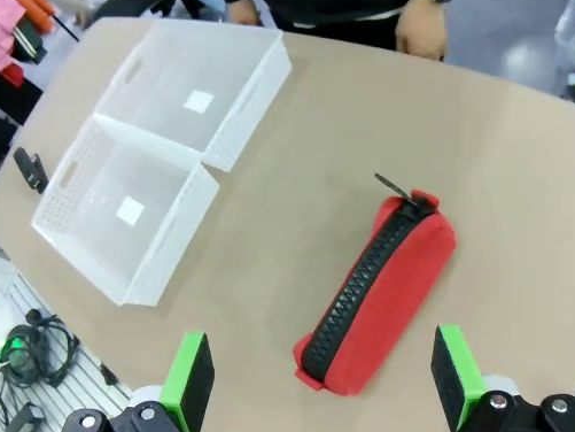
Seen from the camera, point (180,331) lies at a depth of 52.6 cm.
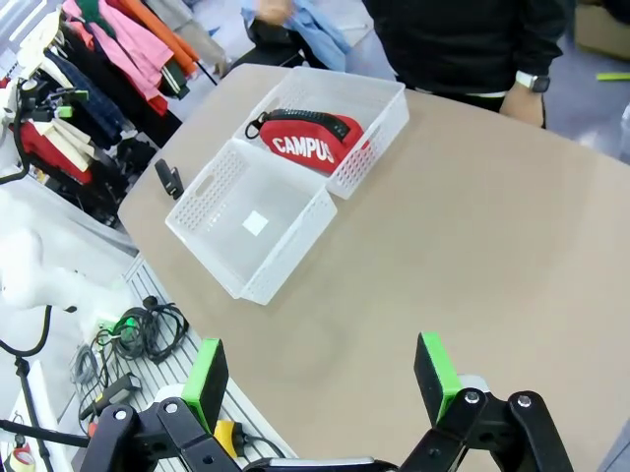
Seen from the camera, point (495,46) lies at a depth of 50.6 cm.
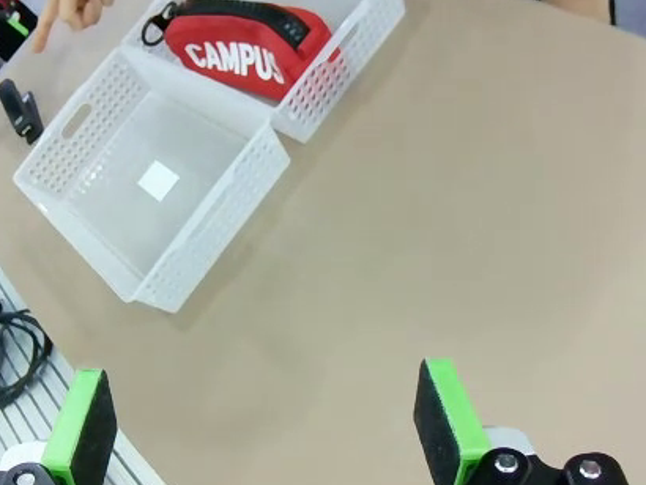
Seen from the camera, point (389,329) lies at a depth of 46.3 cm.
